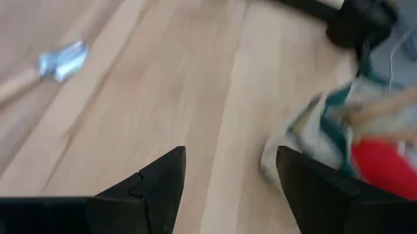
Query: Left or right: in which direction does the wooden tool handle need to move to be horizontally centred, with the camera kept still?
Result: right
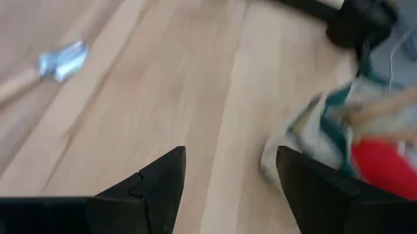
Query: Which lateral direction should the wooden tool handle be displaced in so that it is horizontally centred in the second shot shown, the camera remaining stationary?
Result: right
